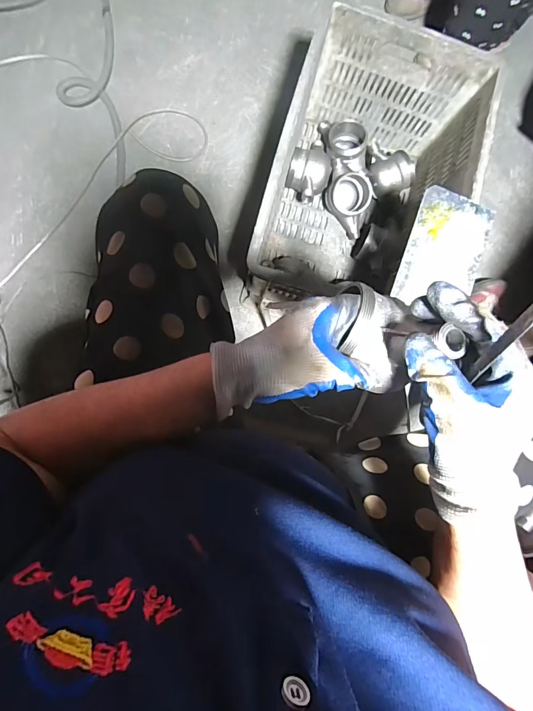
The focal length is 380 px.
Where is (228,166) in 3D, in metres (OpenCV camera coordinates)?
(-0.082, -0.414, 0.827)

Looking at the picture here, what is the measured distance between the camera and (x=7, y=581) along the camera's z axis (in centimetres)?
15.0

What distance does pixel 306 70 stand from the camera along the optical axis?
1.887ft

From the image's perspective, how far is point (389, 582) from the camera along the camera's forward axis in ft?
0.788

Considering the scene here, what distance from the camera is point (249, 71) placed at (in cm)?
84.4

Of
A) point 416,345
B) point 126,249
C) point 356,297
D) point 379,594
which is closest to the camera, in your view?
point 379,594

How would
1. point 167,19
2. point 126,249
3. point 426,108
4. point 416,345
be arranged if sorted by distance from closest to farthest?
1. point 416,345
2. point 126,249
3. point 426,108
4. point 167,19

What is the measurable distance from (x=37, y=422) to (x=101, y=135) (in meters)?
0.743

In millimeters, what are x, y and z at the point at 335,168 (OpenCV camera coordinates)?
(141, -386, 778)

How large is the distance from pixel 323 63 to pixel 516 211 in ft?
1.856

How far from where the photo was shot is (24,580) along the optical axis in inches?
6.05

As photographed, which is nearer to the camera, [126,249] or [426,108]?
[126,249]

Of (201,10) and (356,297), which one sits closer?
(356,297)

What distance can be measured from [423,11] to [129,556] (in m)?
1.198

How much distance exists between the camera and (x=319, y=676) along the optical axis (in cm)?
16.2

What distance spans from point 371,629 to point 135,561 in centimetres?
13.1

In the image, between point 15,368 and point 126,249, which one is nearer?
point 126,249

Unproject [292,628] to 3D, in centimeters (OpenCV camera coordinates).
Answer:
(1.2, 12.4, 17.3)

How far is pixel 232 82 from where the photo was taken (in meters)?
0.839

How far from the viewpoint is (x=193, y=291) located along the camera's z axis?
40.9 cm

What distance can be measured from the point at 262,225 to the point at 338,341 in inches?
12.55

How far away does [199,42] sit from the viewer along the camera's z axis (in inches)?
32.85

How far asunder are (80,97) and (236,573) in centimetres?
94.7
